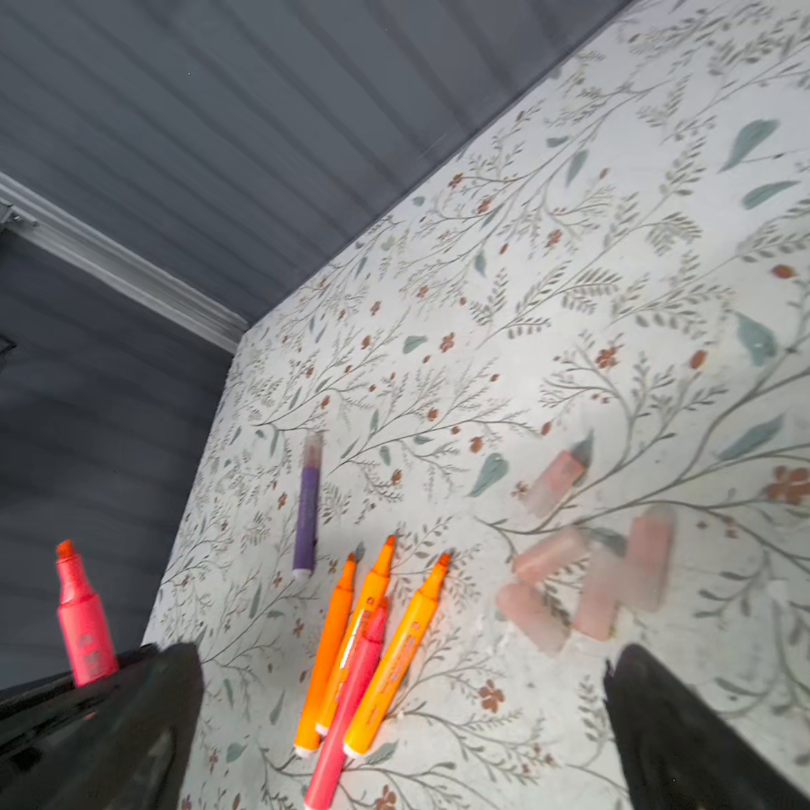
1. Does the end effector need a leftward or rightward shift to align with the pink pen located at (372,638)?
left
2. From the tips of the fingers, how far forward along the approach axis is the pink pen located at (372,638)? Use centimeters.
14.2 cm
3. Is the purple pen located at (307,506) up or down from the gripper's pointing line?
down
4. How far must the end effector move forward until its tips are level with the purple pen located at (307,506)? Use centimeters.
27.6 cm
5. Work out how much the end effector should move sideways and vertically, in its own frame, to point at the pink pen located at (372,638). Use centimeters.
left by 2.6 cm, then down by 16.8 cm
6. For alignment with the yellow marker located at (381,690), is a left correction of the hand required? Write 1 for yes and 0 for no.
1
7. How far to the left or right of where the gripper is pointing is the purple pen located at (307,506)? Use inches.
left by 3.7 in
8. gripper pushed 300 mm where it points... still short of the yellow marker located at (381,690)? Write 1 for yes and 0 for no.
0
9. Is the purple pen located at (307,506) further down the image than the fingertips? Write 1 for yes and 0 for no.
0
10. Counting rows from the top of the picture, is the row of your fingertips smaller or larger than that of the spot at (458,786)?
smaller
